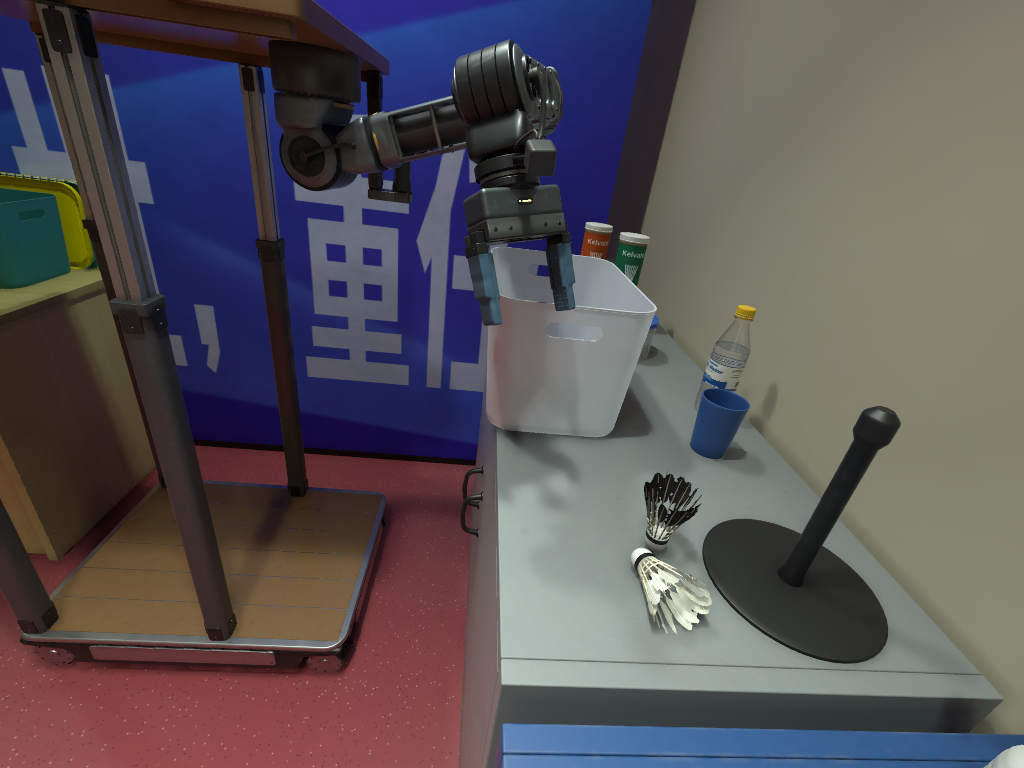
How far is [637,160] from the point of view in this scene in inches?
70.89

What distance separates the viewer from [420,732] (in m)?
1.12

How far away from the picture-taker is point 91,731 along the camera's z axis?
1.04m

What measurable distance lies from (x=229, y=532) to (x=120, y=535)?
28.8cm

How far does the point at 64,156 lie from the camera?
4.728 feet

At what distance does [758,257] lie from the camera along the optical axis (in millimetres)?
960

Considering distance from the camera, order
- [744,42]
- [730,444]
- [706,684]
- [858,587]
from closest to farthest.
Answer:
[706,684]
[858,587]
[730,444]
[744,42]

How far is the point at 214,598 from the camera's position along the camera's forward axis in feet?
3.44

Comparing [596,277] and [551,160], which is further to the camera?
[596,277]

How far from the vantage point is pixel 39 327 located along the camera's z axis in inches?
50.11

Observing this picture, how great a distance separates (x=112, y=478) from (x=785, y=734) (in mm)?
1999

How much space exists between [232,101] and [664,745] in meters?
1.81

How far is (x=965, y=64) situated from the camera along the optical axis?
570 mm

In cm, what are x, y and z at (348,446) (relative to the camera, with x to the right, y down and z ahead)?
(-70.1, 26.8, 198.4)

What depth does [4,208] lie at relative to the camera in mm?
1235

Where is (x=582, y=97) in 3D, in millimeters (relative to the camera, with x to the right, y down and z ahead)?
(217, -881, 1423)

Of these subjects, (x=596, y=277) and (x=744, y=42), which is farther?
(x=744, y=42)

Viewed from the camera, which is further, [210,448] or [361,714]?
[210,448]

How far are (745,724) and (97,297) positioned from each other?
1932 mm

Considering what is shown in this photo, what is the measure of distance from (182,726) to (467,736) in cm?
75.5

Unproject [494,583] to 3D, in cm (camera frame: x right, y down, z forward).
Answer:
(-2.1, 24.1, 56.0)

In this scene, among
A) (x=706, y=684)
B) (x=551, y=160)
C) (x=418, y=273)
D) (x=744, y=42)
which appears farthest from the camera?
(x=418, y=273)

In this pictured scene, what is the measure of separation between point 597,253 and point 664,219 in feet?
1.10
